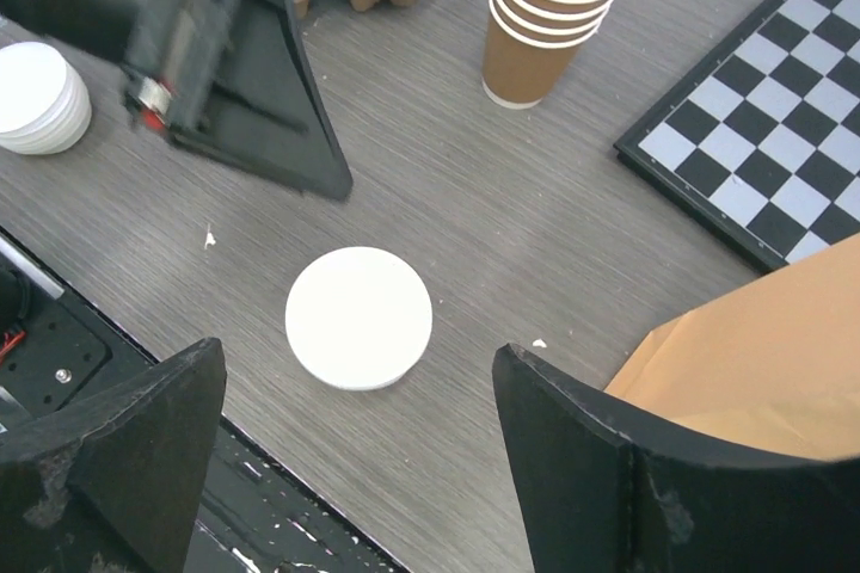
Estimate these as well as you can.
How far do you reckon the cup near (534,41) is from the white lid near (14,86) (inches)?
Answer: 16.5 in.
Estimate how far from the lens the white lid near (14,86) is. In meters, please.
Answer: 0.423 m.
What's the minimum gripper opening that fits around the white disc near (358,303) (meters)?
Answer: 0.087 m.
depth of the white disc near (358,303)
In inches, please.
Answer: 12.1 in.
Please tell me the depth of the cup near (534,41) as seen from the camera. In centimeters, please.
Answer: 38.0 cm.
